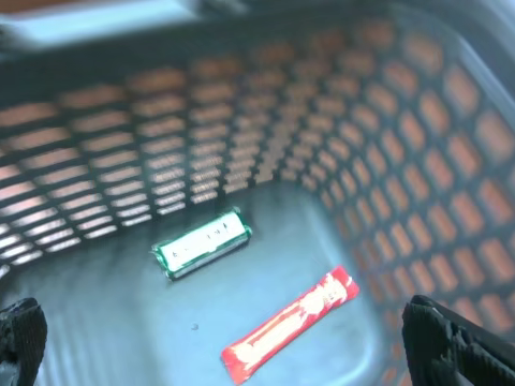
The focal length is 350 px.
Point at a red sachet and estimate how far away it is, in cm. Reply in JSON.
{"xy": [290, 324], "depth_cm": 33.7}
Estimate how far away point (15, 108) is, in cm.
16.1
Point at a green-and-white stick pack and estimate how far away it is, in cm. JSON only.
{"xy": [202, 243], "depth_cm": 34.2}
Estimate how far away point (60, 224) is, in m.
0.289
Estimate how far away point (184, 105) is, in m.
0.208
